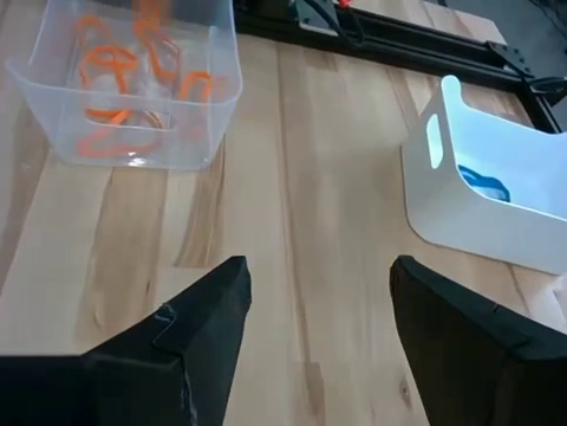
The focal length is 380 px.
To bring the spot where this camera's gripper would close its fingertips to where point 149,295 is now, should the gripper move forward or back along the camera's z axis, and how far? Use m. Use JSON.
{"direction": "forward", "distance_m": 0.144}

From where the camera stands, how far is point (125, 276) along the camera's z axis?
256 millimetres

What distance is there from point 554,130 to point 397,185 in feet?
0.876

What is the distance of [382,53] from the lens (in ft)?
1.527

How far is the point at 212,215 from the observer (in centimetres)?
29.7

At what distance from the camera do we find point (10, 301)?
0.229 m

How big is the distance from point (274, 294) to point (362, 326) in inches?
2.73

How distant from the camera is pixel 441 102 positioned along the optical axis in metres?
0.327

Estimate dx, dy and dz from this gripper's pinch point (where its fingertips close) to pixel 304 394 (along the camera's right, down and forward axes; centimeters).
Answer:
(0.1, 9.9, 13.8)

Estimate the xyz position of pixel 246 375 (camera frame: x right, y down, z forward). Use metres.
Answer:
(-0.023, 0.103, 0.244)

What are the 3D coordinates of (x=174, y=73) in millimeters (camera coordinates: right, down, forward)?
(-102, -130, 361)

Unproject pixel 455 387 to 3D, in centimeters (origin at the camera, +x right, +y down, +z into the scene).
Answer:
(3.3, 3.4, 7.4)

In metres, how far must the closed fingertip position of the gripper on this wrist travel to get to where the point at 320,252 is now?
0.198

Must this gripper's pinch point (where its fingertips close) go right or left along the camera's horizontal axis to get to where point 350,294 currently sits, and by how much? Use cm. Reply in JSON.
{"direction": "right", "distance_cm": 3.9}

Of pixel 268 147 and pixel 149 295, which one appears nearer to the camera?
pixel 149 295

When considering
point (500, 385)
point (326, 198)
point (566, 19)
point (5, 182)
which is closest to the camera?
point (500, 385)

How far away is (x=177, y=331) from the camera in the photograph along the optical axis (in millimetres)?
64

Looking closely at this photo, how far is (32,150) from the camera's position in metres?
0.284

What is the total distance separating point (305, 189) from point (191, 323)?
0.274 meters

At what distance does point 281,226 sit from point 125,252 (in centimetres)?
11.6

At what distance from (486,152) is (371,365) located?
10.58 inches

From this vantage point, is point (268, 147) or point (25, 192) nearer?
point (25, 192)

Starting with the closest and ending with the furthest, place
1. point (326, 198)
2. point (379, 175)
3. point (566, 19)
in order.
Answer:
1. point (326, 198)
2. point (379, 175)
3. point (566, 19)

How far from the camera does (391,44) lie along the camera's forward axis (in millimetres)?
464

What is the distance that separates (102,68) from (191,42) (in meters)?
0.095

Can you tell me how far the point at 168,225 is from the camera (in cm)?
28.3

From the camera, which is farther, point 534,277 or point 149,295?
point 534,277
